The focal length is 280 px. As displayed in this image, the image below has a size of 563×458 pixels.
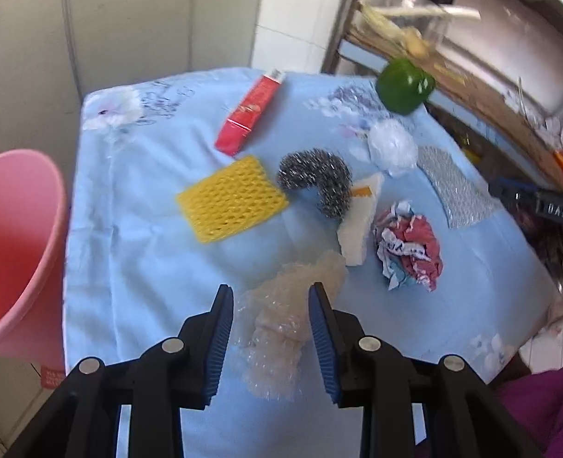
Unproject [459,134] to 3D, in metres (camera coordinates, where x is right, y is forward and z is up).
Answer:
(0.541, 0.704, 0.280)

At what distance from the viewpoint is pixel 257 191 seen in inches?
8.88

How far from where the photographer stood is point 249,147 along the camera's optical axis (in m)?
0.280

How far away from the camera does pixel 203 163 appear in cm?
25.4

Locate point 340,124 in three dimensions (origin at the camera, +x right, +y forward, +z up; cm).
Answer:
(7.5, 34.0, 13.3)

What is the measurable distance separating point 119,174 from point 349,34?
54.4cm

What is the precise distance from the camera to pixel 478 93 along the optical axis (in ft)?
1.679

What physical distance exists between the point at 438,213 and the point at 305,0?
93.2cm

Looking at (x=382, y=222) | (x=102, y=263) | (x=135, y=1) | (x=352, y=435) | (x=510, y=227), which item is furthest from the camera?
(x=135, y=1)

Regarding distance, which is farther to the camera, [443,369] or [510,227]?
[510,227]

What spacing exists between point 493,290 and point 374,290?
157 millimetres

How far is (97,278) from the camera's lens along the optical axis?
0.167 metres

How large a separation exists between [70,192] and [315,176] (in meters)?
0.215

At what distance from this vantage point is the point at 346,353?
76 mm

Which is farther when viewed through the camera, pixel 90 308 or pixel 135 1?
pixel 135 1

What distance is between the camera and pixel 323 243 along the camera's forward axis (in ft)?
0.762

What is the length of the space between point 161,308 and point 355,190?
0.193m

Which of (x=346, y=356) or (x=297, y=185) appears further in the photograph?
(x=297, y=185)

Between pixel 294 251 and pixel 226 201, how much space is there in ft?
0.214

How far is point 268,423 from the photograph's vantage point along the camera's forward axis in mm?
146

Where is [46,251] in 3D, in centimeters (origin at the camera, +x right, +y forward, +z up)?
(-17.5, 15.9, -1.8)

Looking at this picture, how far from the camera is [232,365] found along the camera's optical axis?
0.163 meters

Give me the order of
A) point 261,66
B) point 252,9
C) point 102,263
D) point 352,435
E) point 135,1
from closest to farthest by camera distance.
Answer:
1. point 352,435
2. point 102,263
3. point 135,1
4. point 252,9
5. point 261,66
